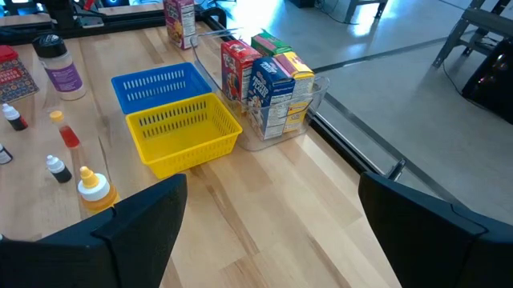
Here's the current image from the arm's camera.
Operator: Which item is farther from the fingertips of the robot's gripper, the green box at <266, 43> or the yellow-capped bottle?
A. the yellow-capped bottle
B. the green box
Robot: B
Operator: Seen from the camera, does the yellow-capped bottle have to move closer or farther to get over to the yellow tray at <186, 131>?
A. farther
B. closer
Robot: A
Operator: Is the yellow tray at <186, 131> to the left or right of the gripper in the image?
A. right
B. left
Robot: B
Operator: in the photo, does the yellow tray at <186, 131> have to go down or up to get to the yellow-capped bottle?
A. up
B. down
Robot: B
